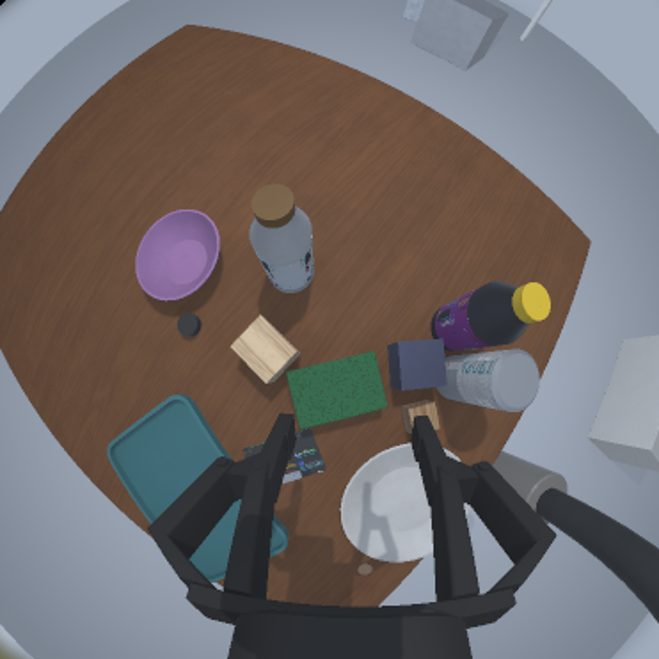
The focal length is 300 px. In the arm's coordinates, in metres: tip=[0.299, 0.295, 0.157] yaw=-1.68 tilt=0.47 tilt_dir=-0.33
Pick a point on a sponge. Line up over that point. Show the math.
Sponge: pixel (336, 389)
Spot straight below the gripper: (336, 397)
Offset right in the picture ~ 0.000 m
Offset up in the picture ~ 0.007 m
Picture right, in the arm's axes = (cos(yaw), sin(yaw)) = (cos(-1.68), sin(-1.68)) = (-0.109, -0.994)
Picture up, in the arm's axes = (-sin(yaw), cos(yaw)) = (0.994, -0.109)
Move = offset right * picture right + offset up * picture up = 0.000 * (-0.109, -0.994) + 0.007 * (0.994, -0.109) = (0.007, -0.001) m
Goal = tip + move = (0.299, 0.295) + (0.007, -0.001) = (0.306, 0.294) m
Distance to move = sqrt(0.007**2 + (-0.001)**2) = 0.007 m
Lined up before moving (within 0.02 m)? 0.007 < 0.02, so yes
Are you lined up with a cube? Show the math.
Cube: pixel (416, 365)
Spot straight below the gripper: (336, 397)
Offset right in the picture ~ 0.079 m
Offset up in the picture ~ 0.034 m
Picture right, in the arm's axes = (cos(yaw), sin(yaw)) = (cos(-1.68), sin(-1.68)) = (-0.109, -0.994)
Picture up, in the arm's axes = (-sin(yaw), cos(yaw)) = (0.994, -0.109)
Move = offset right * picture right + offset up * picture up = 0.079 * (-0.109, -0.994) + 0.034 * (0.994, -0.109) = (0.025, -0.082) m
Goal = tip + move = (0.299, 0.295) + (0.025, -0.082) = (0.324, 0.213) m
Distance to move = sqrt(0.025**2 + (-0.082)**2) = 0.086 m
Lined up (within 0.02 m)? 0.086 >= 0.02, so no
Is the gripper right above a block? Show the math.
Block: pixel (265, 350)
Spot straight below the gripper: (336, 397)
Offset right in the picture ~ -0.069 m
Offset up in the picture ~ 0.044 m
Picture right, in the arm's axes = (cos(yaw), sin(yaw)) = (cos(-1.68), sin(-1.68)) = (-0.109, -0.994)
Picture up, in the arm's axes = (-sin(yaw), cos(yaw)) = (0.994, -0.109)
Move = offset right * picture right + offset up * picture up = -0.069 * (-0.109, -0.994) + 0.044 * (0.994, -0.109) = (0.051, 0.064) m
Goal = tip + move = (0.299, 0.295) + (0.051, 0.064) = (0.350, 0.359) m
Distance to move = sqrt(0.051**2 + 0.064**2) = 0.082 m
Lined up (within 0.02 m)? 0.082 >= 0.02, so no
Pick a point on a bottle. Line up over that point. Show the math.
Bottle: pixel (283, 238)
Spot straight below the gripper: (336, 397)
Offset right in the picture ~ -0.048 m
Offset up in the picture ~ 0.124 m
Picture right, in the arm's axes = (cos(yaw), sin(yaw)) = (cos(-1.68), sin(-1.68)) = (-0.109, -0.994)
Picture up, in the arm's axes = (-sin(yaw), cos(yaw)) = (0.994, -0.109)
Move = offset right * picture right + offset up * picture up = -0.048 * (-0.109, -0.994) + 0.124 * (0.994, -0.109) = (0.128, 0.034) m
Goal = tip + move = (0.299, 0.295) + (0.128, 0.034) = (0.427, 0.329) m
Distance to move = sqrt(0.128**2 + 0.034**2) = 0.132 m
Lined up before moving (within 0.02 m)? 0.132 >= 0.02, so no
